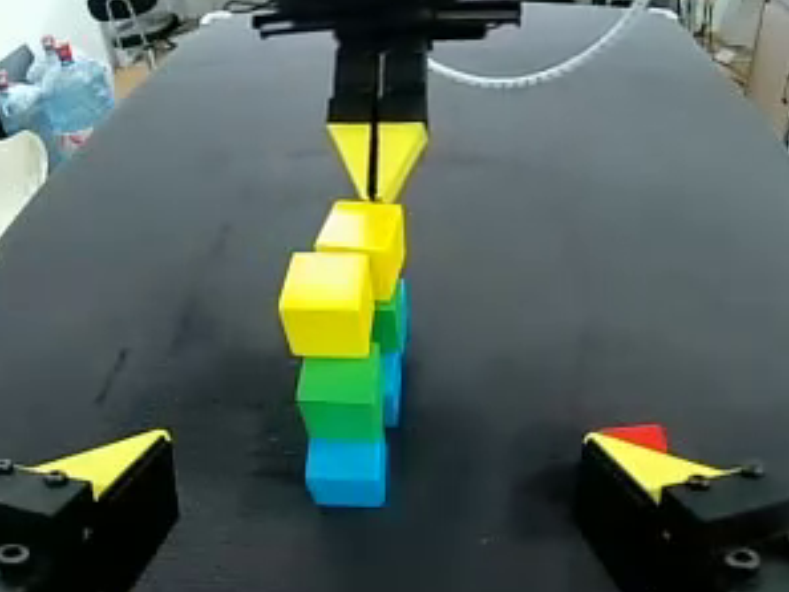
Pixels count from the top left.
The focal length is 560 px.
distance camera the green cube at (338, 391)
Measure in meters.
0.207 meters
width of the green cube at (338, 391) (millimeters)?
31 millimeters
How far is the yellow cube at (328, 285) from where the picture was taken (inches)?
8.3 inches
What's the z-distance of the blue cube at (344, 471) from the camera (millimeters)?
210 millimeters
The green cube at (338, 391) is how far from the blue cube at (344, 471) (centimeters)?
3.5 centimeters
